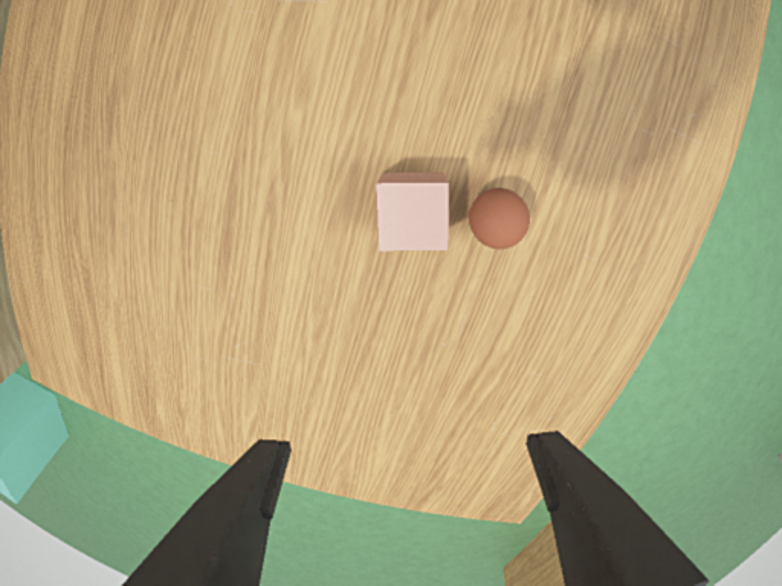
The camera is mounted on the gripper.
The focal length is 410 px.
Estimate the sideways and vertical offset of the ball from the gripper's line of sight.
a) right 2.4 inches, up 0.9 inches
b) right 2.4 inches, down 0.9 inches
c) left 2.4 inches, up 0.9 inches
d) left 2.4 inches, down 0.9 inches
a
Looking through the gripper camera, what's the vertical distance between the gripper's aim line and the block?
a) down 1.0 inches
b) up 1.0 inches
b
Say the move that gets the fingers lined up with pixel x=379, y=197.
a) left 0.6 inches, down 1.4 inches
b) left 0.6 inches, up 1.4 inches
b
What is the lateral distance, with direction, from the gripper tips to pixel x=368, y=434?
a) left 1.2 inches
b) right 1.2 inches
a
